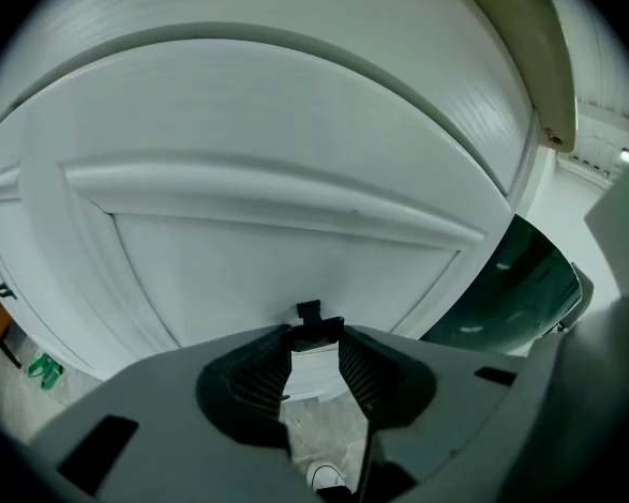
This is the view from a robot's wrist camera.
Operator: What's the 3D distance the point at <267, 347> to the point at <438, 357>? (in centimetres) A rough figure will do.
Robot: It's about 7 cm.
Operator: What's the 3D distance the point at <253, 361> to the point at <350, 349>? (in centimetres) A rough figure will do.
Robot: It's about 5 cm.
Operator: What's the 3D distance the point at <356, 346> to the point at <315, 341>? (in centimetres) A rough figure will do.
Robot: It's about 3 cm.
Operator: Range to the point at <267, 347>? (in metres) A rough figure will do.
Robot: 0.07 m.
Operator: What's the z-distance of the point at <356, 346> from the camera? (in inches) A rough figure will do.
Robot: It's about 3 in away.
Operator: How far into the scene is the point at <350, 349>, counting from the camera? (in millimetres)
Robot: I'd say 82 mm.
